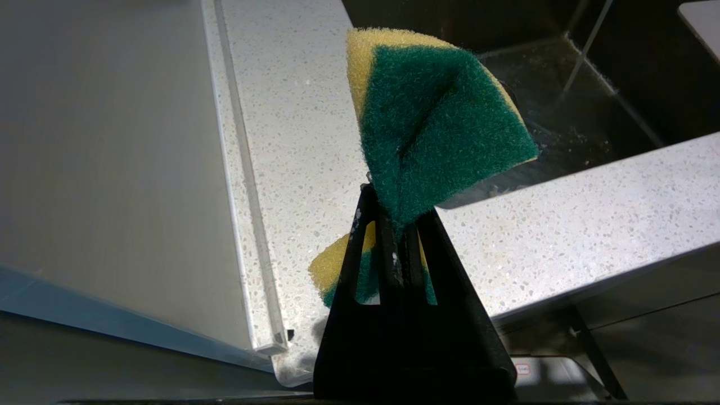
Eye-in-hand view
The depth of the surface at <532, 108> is 67.9 cm.
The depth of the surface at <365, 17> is 59.7 cm.
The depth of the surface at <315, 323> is 29.5 cm.
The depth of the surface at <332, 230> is 33.1 cm.
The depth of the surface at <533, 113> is 67.1 cm.
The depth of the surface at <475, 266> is 31.1 cm.
